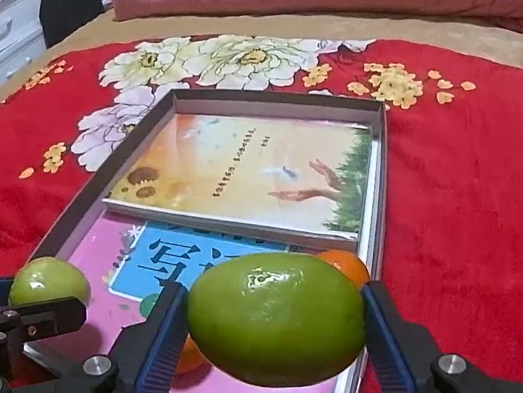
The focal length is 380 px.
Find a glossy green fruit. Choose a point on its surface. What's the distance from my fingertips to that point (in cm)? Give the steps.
Where the fingertips would meet: at (279, 296), depth ≈ 12.9 cm
Glossy green fruit: at (274, 319), depth ≈ 9.8 cm
Forward = object depth - fingertip depth = 9.8 - 12.9 = -3.1 cm
Right of the fingertips ≈ -0.1 cm
Down from the fingertips ≈ -0.2 cm
Distance = sqrt(forward^2 + right^2 + down^2) = sqrt((-3.1)^2 + (-0.1)^2 + (-0.2)^2) = 3.1 cm
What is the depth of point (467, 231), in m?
0.250
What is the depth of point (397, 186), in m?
0.295
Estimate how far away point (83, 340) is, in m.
0.215
